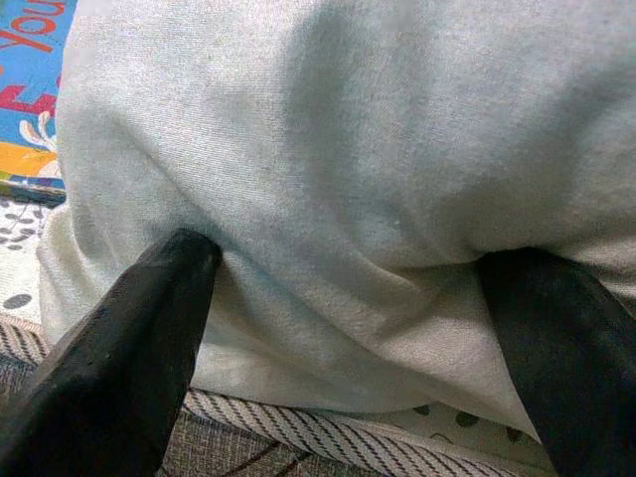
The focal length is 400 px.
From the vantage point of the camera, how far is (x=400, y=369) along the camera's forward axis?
0.106 metres

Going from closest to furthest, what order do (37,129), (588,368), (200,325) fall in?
(588,368), (200,325), (37,129)

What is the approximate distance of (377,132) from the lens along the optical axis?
6.4 cm

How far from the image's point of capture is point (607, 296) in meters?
0.071

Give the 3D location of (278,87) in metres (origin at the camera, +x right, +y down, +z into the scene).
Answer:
(-0.006, -0.023, 0.063)

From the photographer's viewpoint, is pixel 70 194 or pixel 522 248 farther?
pixel 70 194

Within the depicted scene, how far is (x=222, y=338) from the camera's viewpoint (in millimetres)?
116

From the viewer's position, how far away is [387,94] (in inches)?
2.42

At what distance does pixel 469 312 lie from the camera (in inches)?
3.87

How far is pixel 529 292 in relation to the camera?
0.262 feet

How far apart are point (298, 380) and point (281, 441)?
0.022 m

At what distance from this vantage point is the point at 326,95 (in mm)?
63

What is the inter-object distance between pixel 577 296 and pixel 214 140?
69 millimetres

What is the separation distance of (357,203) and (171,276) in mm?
36

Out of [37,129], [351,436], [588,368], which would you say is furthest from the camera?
[37,129]

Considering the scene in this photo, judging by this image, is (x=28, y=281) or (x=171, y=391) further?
(x=28, y=281)

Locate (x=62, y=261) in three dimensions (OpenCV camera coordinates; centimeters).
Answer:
(-7.9, 0.8, 12.5)

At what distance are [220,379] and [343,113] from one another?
0.289 feet

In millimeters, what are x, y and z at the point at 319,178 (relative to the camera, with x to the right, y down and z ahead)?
(0, -10, 69)

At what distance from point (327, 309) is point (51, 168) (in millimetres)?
154

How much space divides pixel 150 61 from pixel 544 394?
0.320 ft

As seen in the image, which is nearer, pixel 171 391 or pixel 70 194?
pixel 171 391

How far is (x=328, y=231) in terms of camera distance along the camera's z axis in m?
0.073
